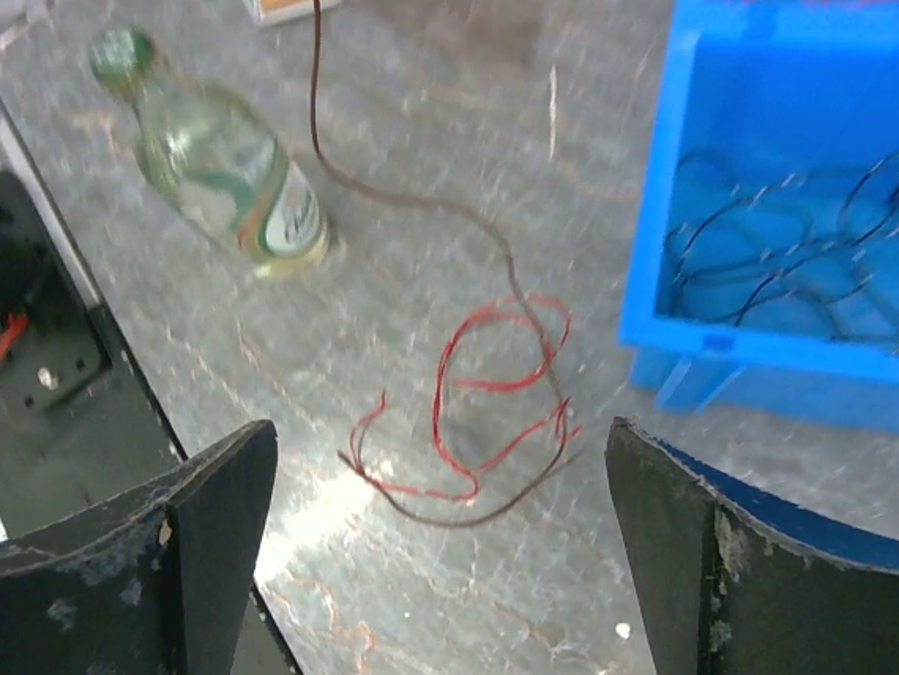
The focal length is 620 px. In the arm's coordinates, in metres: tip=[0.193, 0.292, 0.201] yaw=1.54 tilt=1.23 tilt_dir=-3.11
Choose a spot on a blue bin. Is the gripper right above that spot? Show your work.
Blue bin: pixel (792, 278)
Going straight down, the gripper lands at: (506, 513)
Gap right in the picture ≈ 0.161 m
Gap up in the picture ≈ 0.116 m
Picture right, in the arm's axes = (cos(yaw), sin(yaw)) = (cos(1.54), sin(1.54)) = (0.031, 1.000)
Picture up, in the arm's axes = (-sin(yaw), cos(yaw)) = (-1.000, 0.031)
Move = gap right · picture right + gap up · picture up = 0.161 · (0.031, 1.000) + 0.116 · (-1.000, 0.031) = (-0.111, 0.165) m
Target = tip + move = (0.193, 0.292) + (-0.111, 0.165) = (0.082, 0.457) m
Distance to move = √((-0.111)² + 0.165²) = 0.199 m
Lined up (within 0.02 m)? 0.199 ≥ 0.02, so no
